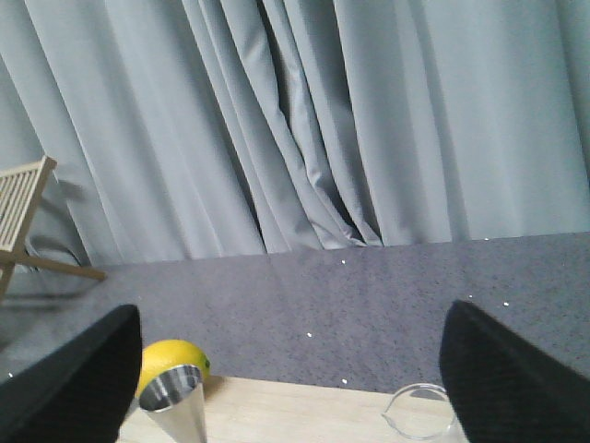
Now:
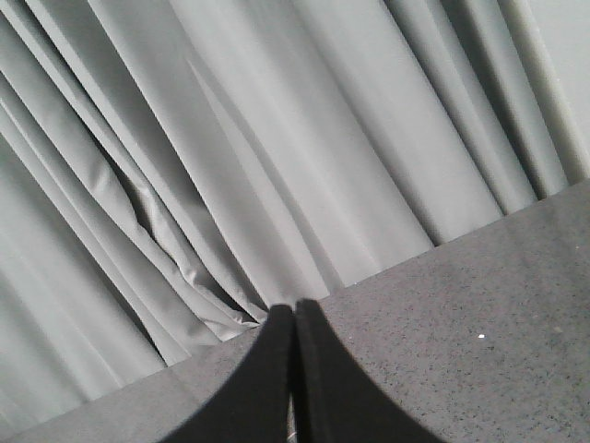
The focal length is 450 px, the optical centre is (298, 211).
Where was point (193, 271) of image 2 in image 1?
[318, 172]
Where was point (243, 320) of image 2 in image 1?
[352, 236]
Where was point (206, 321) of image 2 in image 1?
[314, 224]
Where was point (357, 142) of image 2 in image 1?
[556, 80]
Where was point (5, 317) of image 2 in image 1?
[136, 160]
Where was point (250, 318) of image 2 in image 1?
[359, 237]
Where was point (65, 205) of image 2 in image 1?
[214, 68]
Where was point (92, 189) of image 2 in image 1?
[244, 58]
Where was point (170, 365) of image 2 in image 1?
[269, 253]
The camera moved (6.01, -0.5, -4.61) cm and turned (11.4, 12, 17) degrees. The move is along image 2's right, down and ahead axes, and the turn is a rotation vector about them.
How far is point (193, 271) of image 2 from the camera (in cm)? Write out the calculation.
Match in image 1: (318, 172)
Lens distortion: small
Without the rotation = (318, 172) rotated by (-11.4, -12, -17) degrees = (225, 271)
Disparity in x = 225 - 193 = 32 px
Pixels from centre = 225 - 298 = -73 px
Depth = (focal length * move right - pixels from centre * move ahead) / disparity = (450 * 6.01 - (-73) * (-4.61)) / 32 = (2704.5 - 336.53) / 32 = 2367.97 / 32 = 74.0 cm
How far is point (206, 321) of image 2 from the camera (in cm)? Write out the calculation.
Match in image 1: (314, 224)
Lens distortion: small
Without the rotation = (314, 224) rotated by (-11.4, -12, -17) degrees = (236, 324)
Disparity in x = 236 - 206 = 30 px
Pixels from centre = 236 - 298 = -62 px
Depth = (focal length * move right - pixels from centre * move ahead) / disparity = (450 * 6.01 - (-62) * (-4.61)) / 30 = (2704.5 - 285.82) / 30 = 2418.68 / 30 = 80.6 cm
